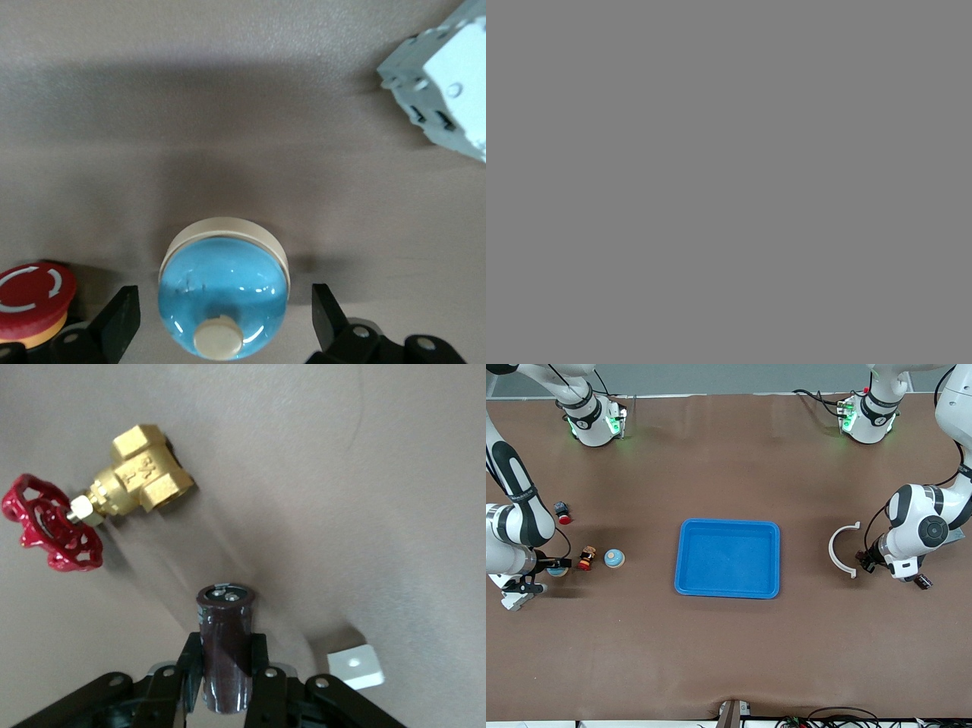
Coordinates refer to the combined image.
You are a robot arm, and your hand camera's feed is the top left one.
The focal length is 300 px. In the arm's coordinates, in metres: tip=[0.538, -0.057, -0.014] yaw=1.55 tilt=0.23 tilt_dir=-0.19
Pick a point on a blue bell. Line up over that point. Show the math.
Blue bell: pixel (224, 296)
Spot straight below the gripper: (225, 290)
Gap right in the image ~ 0.003 m
Gap up in the image ~ 0.030 m, ignoring height (the point only appears below the landing spot because of the viewpoint)
Image right, in the arm's axes = (cos(yaw), sin(yaw)) = (cos(1.55), sin(1.55)) = (0.021, 1.000)
Image up, in the arm's axes = (-sin(yaw), cos(yaw)) = (-1.000, 0.021)
Move = gap right * image right + gap up * image up = 0.003 * (0.021, 1.000) + 0.030 * (-1.000, 0.021) = (-0.030, 0.004) m
New position = tip + move = (0.538, -0.057) + (-0.030, 0.004) = (0.508, -0.053) m
Length of the move = sqrt((-0.030)**2 + 0.004**2) = 0.030 m
Lined up before moving (within 0.02 m)? 0.030 >= 0.02, so no
